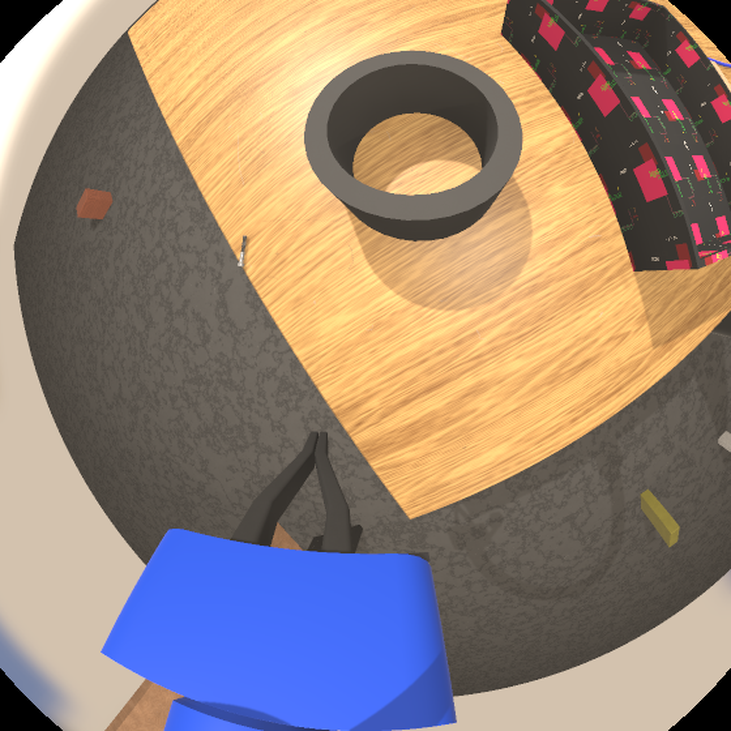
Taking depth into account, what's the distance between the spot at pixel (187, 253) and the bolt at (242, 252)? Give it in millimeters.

roughly 1402 mm

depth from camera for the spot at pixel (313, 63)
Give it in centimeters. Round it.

The depth is 13 cm.

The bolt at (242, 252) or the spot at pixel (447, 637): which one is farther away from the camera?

I'd go with the spot at pixel (447, 637).

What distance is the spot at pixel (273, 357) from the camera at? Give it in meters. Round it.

Close to 1.23 m.

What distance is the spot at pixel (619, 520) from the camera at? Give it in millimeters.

The camera is 1049 mm from the spot at pixel (619, 520).

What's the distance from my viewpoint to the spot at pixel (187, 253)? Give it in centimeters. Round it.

Estimated at 121 cm.

